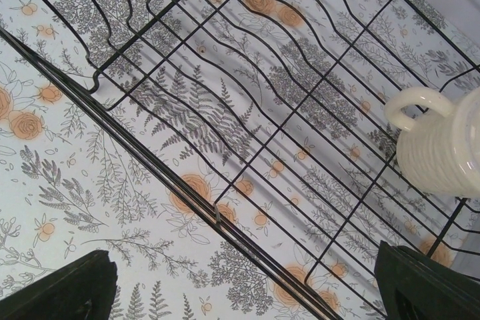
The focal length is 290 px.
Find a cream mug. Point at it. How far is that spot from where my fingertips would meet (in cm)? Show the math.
Where the fingertips would meet: pixel (251, 264), depth ≈ 9.5 cm
Cream mug: pixel (461, 148), depth ≈ 23.3 cm
Forward = object depth − fingertip depth = 23.3 − 9.5 = 13.8 cm
Right of the fingertips ≈ 17.6 cm
Down from the fingertips ≈ -4.6 cm
Straight-line distance = √(forward² + right² + down²) = √(13.8² + 17.6² + (-4.6)²) = 22.8 cm
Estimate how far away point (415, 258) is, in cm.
8.1
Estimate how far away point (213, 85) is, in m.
0.316
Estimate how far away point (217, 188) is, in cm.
30.4
